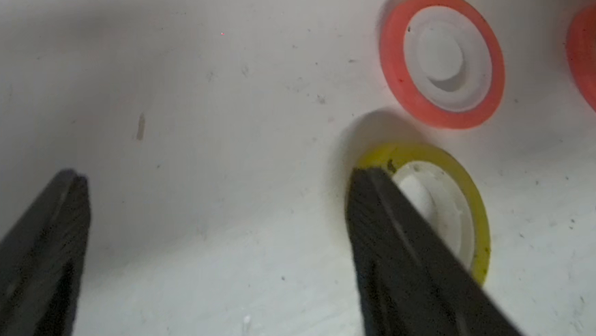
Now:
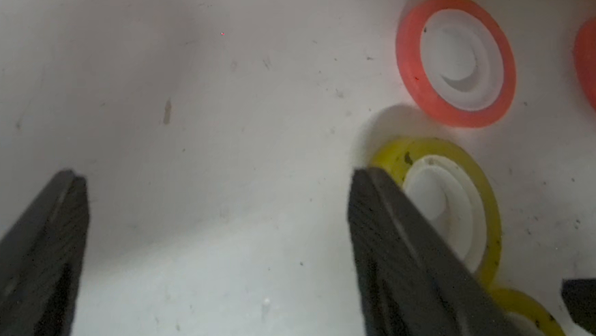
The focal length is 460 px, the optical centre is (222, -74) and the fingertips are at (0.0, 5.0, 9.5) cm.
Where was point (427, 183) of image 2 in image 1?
[413, 189]
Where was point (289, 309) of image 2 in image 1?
[271, 326]
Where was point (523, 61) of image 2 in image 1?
[512, 57]
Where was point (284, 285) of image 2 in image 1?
[265, 301]
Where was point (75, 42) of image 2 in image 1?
[44, 57]
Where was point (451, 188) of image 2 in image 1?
[437, 194]
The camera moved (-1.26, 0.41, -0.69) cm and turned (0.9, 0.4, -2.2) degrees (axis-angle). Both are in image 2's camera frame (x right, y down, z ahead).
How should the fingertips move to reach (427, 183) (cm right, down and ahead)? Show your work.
Match in image 1: (413, 189)
Lens distortion: small
Without the rotation = (413, 189) rotated by (-0.9, -0.4, 2.2) degrees = (401, 205)
Shift in x = 401 - 427 = -26 px
Pixels from centre = 401 - 222 = 179 px
Depth = (focal length × move right - pixels from centre × move ahead) / shift = (460 × (-1.26) - 179 × (-0.69)) / (-26) = (-579.6 - (-123.51)) / (-26) = -456.09 / (-26) = 17.5 cm
Right of the camera ≈ 7.9 cm
Down from the camera ≈ 9.2 cm
Offset = (right, down, depth) - fingertips = (7.9, 9.2, 17.5) - (0.0, 5.0, 9.5) = (7.9, 4.2, 8.0) cm
Would the fingertips close on that exact spot? no
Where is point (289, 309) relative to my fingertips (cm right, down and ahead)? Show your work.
Match in image 1: (271, 326)
Lens distortion: small
Without the rotation = (271, 326) rotated by (-0.9, -0.4, 2.2) degrees = (253, 340)
Shift in x = 253 - 289 = -36 px
Pixels from centre = 253 - 222 = 31 px
Depth = (focal length × move right - pixels from centre × move ahead) / shift = (460 × (-1.26) - 31 × (-0.69)) / (-36) = (-579.6 - (-21.39)) / (-36) = -558.21 / (-36) = 15.5 cm
Right of the camera ≈ 2.3 cm
Down from the camera ≈ 12.1 cm
Offset = (right, down, depth) - fingertips = (2.3, 12.1, 15.5) - (0.0, 5.0, 9.5) = (2.3, 7.1, 6.0) cm
Would the fingertips close on that exact spot? no
